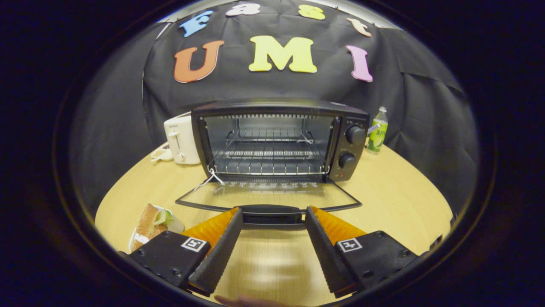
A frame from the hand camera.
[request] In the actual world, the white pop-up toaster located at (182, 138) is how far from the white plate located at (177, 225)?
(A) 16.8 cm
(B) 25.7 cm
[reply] B
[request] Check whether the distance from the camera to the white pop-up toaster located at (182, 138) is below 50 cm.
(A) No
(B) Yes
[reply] B
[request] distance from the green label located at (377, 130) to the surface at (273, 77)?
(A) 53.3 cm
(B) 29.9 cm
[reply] A
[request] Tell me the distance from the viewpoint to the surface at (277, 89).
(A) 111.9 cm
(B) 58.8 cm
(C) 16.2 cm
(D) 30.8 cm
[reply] B
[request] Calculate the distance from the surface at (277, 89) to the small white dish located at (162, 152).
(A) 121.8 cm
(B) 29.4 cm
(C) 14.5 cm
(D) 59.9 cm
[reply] D
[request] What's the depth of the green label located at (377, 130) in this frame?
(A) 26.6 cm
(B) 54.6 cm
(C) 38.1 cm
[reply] C
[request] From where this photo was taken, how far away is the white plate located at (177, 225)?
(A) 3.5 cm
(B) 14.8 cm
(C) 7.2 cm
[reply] B
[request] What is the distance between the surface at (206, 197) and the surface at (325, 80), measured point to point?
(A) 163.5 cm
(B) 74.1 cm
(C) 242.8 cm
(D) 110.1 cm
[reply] B
